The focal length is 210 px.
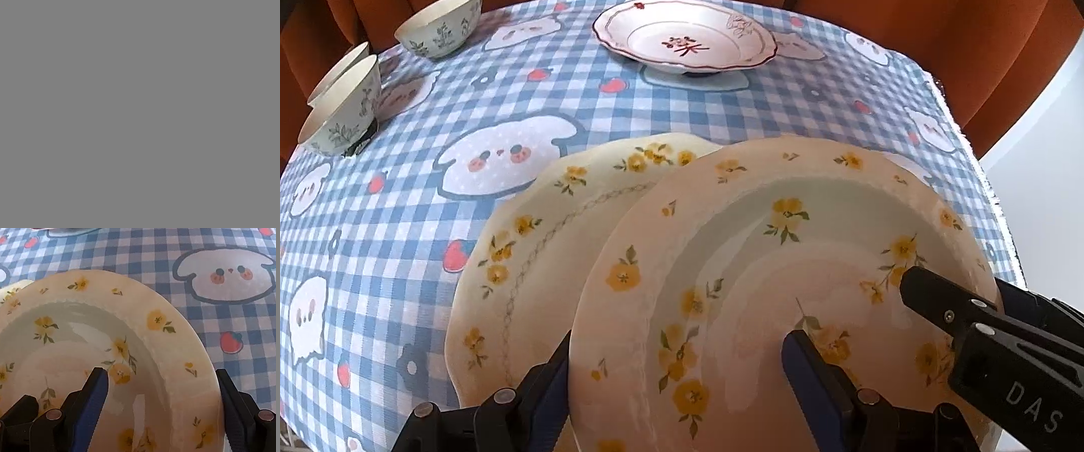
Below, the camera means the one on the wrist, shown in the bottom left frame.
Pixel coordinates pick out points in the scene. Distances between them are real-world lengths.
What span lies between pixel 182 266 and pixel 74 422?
0.198 metres

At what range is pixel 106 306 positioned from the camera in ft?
0.415

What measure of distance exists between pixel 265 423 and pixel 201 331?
0.442ft

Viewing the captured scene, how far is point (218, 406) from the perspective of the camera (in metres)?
0.092

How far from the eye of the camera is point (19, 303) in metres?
0.144

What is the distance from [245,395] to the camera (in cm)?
8.6

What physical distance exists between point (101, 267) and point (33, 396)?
156mm

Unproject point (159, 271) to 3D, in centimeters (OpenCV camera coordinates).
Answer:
(2.2, -7.4, 22.2)

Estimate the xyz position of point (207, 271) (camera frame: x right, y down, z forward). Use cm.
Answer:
(7.5, -7.4, 21.6)

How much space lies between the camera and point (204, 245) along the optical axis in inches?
9.00

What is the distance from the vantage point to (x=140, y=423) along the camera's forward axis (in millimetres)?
119

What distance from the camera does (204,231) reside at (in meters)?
0.237

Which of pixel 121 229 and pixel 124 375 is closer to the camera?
pixel 124 375

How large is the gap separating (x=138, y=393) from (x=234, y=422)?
0.200 feet

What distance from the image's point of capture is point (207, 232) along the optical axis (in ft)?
0.773

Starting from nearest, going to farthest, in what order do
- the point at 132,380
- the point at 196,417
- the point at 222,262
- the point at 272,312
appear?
the point at 196,417, the point at 132,380, the point at 272,312, the point at 222,262

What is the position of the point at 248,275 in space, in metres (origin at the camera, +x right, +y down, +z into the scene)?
(0.124, -0.071, 0.209)

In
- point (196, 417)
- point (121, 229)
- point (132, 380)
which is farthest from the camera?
point (121, 229)

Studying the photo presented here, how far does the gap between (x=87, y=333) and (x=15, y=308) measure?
6.2 centimetres

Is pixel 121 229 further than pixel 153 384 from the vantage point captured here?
Yes

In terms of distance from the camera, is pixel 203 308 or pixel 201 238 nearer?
pixel 203 308

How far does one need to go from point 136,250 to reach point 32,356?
165mm

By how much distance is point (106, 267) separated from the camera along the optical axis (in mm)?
232
